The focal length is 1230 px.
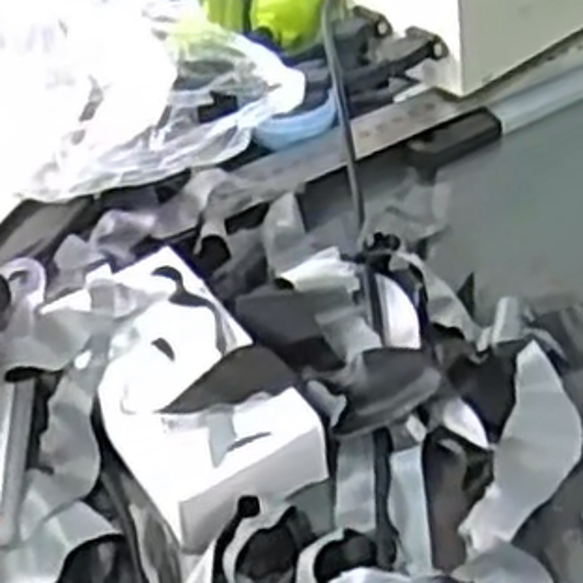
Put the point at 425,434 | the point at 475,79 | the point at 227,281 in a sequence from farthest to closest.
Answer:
the point at 475,79 > the point at 227,281 > the point at 425,434

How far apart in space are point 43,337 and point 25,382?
0.79 inches

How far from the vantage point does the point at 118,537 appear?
46.1cm

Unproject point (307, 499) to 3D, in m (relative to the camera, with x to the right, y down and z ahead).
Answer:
(0.006, 0.081, 0.481)

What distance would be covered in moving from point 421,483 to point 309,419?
1.99 inches

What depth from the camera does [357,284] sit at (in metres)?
0.530

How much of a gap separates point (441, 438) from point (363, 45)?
0.824 feet

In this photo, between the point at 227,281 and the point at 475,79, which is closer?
the point at 227,281

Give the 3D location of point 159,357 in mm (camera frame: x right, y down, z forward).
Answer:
(-52, 26, 489)

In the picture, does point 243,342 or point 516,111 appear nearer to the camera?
point 243,342

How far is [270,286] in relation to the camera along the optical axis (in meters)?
0.534

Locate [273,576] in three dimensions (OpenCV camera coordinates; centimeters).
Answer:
(-0.6, 10.2, 44.7)

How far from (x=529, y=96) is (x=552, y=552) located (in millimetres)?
269

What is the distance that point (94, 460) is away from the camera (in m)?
0.487

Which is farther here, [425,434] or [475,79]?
[475,79]

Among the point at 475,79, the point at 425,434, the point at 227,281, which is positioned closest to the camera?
the point at 425,434

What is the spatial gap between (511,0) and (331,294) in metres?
0.190

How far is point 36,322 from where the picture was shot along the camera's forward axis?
511 mm

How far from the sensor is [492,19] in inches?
23.69

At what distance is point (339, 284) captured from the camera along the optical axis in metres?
0.531

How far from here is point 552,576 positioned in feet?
1.466

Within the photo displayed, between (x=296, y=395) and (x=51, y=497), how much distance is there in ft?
0.326

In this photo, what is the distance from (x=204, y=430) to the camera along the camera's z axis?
46.0 centimetres
